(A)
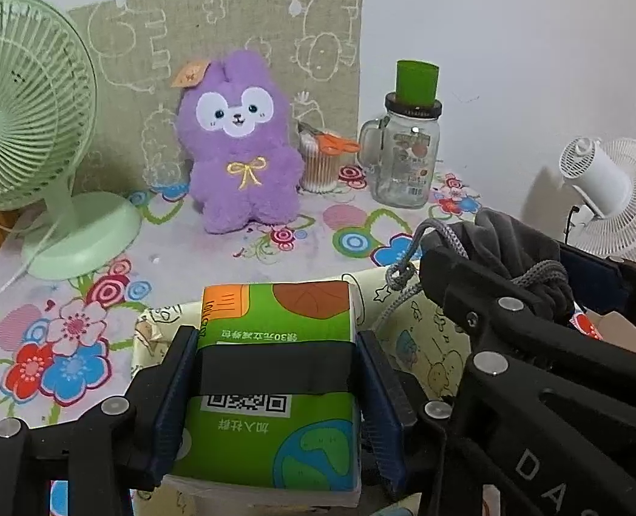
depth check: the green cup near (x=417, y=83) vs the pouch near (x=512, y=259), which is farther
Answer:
green cup
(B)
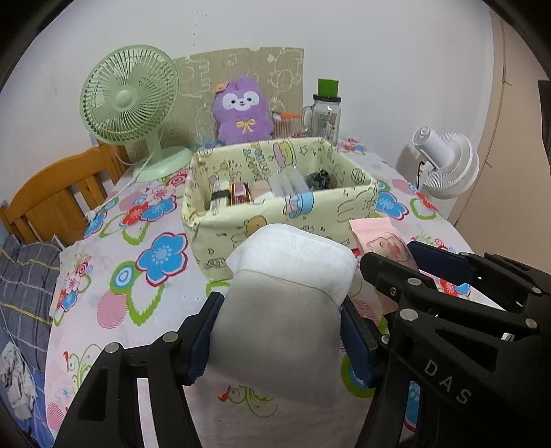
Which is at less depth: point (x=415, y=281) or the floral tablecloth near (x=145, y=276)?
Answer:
point (x=415, y=281)
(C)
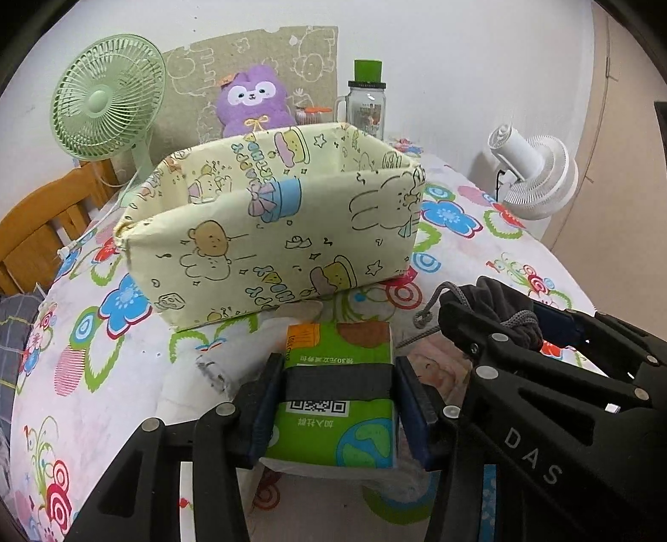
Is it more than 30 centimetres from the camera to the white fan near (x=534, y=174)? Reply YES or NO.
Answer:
YES.
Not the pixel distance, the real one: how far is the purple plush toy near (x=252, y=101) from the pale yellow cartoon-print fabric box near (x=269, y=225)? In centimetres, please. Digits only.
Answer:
39.6
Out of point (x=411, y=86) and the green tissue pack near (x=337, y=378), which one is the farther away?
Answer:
point (x=411, y=86)
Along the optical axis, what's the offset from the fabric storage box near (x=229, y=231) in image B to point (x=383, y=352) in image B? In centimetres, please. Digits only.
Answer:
-11.2
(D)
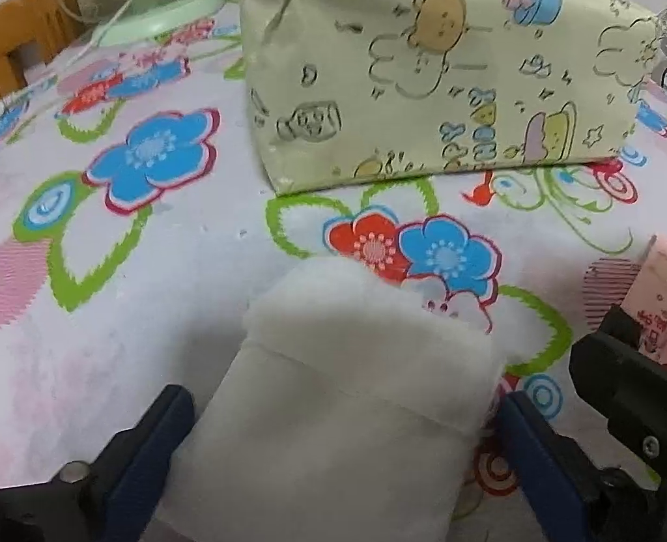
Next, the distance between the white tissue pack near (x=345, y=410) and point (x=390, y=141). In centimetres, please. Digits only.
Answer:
10.7
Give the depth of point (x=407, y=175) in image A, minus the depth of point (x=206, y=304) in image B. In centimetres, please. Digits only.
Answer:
35.3
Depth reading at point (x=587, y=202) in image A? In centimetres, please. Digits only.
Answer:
58.2
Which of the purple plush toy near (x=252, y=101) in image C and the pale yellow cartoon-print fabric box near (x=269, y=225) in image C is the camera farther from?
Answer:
purple plush toy
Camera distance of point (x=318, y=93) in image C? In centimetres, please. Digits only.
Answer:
49.4
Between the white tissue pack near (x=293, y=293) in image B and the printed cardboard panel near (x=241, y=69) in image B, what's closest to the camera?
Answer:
white tissue pack
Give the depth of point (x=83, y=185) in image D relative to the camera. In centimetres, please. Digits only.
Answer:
19.0
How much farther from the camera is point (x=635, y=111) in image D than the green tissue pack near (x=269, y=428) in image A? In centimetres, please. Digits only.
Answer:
7.3
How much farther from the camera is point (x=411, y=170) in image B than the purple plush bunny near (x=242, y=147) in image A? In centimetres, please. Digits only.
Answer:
40.0
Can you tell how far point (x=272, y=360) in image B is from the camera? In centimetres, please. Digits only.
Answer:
8.0
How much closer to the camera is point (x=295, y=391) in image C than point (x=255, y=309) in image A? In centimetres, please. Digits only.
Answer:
2.1
